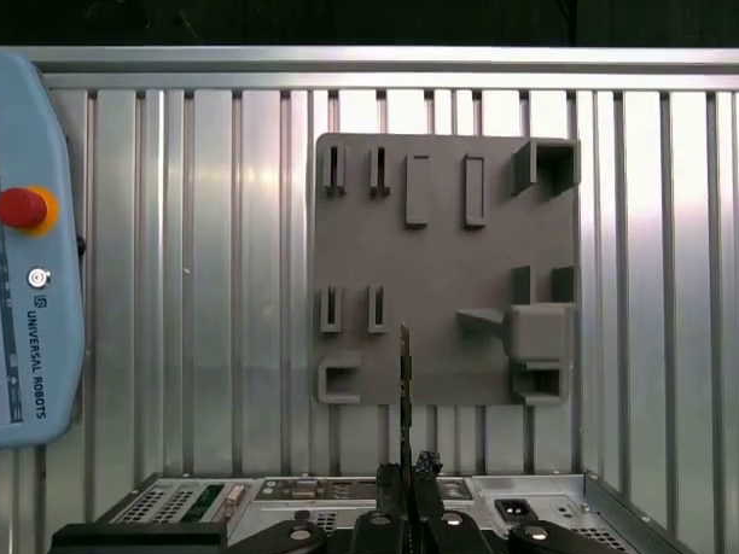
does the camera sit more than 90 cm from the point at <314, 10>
yes
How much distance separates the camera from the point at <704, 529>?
about 38.4 cm
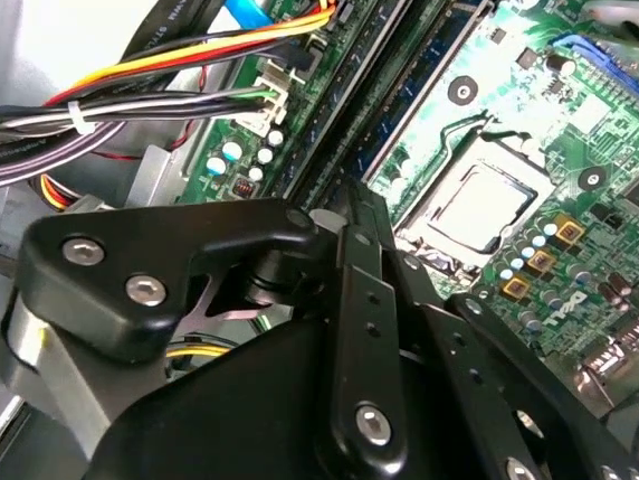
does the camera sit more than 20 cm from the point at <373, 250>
no
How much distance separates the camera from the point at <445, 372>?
about 8.2 cm
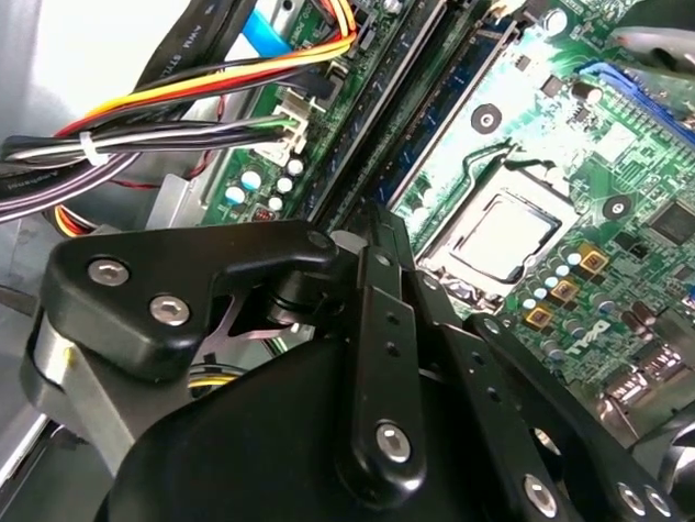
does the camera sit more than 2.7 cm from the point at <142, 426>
yes
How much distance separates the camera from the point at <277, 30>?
about 15.6 cm
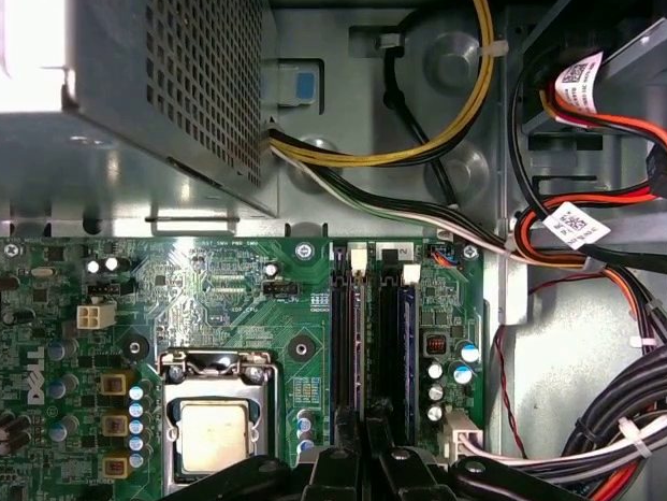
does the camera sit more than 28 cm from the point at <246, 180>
no
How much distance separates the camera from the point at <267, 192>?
about 17.4 cm
